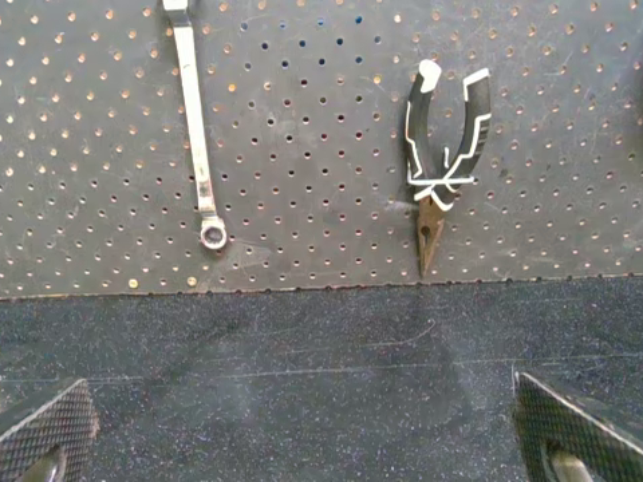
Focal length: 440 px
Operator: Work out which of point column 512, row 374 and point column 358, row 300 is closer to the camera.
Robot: The closer one is point column 512, row 374.
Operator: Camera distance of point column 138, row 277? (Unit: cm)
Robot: 36.8 cm, roughly.
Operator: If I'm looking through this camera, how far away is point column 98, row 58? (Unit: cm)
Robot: About 29.2 cm.
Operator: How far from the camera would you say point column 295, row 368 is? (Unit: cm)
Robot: About 30.0 cm.
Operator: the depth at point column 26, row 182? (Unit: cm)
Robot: Around 32.8 cm.
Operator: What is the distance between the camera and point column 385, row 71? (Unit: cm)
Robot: The depth is 30.6 cm.
